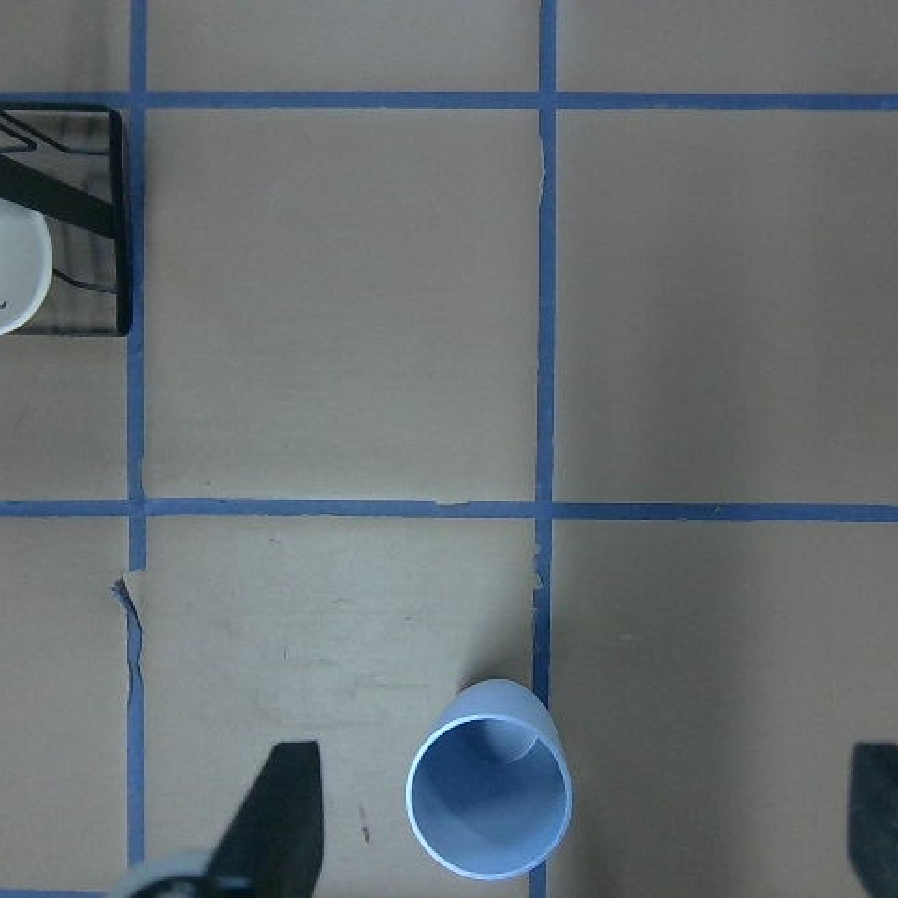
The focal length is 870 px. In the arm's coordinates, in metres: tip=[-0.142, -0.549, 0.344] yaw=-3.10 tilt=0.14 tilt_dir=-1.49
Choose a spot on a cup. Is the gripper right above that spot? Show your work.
Cup: pixel (491, 807)
Spot straight below the gripper: (543, 563)
Gap right in the picture: about -0.032 m
Gap up in the picture: about -0.126 m
Picture right, in the arm's axes = (cos(yaw), sin(yaw)) = (cos(-3.10), sin(-3.10)) = (-0.999, -0.042)
Picture up, in the arm's axes = (-sin(yaw), cos(yaw)) = (0.042, -0.999)
Move = gap right * picture right + gap up * picture up = -0.032 * (-0.999, -0.042) + (-0.126) * (0.042, -0.999) = (0.027, 0.127) m
New position = tip + move = (-0.142, -0.549) + (0.027, 0.127) = (-0.115, -0.422) m
Distance to move = sqrt(0.027^2 + 0.127^2) = 0.130 m
Lined up (within 0.02 m)? 0.130 >= 0.02, so no
